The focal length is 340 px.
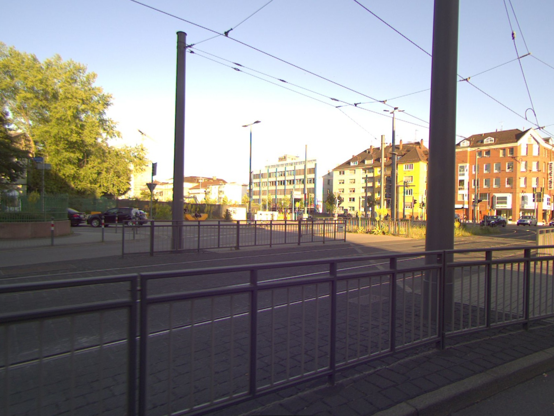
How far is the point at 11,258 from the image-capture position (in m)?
8.97

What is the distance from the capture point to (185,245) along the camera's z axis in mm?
11691

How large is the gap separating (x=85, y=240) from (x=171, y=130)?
6460 millimetres

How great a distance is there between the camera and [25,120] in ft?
155

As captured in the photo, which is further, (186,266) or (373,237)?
(373,237)

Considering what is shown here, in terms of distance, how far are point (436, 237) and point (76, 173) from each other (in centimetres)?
5620

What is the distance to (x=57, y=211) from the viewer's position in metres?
15.7

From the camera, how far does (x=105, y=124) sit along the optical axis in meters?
55.8

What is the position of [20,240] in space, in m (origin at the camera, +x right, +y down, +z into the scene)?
(-9.50, 1.14, 12.78)

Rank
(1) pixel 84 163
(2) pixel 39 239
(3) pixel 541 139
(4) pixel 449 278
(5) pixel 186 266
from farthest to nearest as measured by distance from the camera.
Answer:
(3) pixel 541 139, (1) pixel 84 163, (2) pixel 39 239, (5) pixel 186 266, (4) pixel 449 278

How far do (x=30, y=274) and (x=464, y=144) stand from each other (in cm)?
8879

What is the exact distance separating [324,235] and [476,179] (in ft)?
248

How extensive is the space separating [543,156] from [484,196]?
14.3m

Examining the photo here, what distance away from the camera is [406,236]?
58.3 feet

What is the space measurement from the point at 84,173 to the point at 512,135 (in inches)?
3333

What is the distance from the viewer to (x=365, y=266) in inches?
321

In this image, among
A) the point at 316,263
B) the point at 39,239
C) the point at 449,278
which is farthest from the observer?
the point at 39,239

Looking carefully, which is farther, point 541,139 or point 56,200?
point 541,139

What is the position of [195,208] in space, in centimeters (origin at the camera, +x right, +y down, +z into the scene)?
(-1176, 8, 4943)

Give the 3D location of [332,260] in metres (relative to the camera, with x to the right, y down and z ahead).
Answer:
(1.46, 1.33, 8.94)

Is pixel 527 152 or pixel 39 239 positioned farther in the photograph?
pixel 527 152

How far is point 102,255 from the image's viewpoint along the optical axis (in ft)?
29.1

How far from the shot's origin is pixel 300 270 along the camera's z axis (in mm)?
7561
